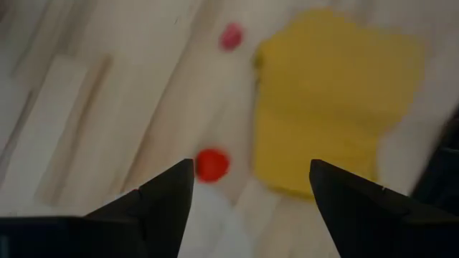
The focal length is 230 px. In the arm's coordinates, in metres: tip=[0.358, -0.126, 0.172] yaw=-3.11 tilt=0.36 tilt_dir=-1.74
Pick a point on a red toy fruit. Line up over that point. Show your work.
Red toy fruit: pixel (212, 160)
Spot straight below the gripper: (229, 146)
Gap right in the image: about -0.020 m
Gap up in the image: about -0.014 m
Image right, in the arm's axes = (cos(yaw), sin(yaw)) = (cos(-3.11), sin(-3.11)) = (-1.000, -0.032)
Image up, in the arm's axes = (-sin(yaw), cos(yaw)) = (0.032, -1.000)
Move = gap right * image right + gap up * image up = -0.020 * (-1.000, -0.032) + (-0.014) * (0.032, -1.000) = (0.020, 0.015) m
Target = tip + move = (0.358, -0.126) + (0.020, 0.015) = (0.378, -0.111) m
Length of the move = sqrt(0.020^2 + 0.015^2) = 0.025 m
Lined up before moving (within 0.02 m)? 0.025 >= 0.02, so no
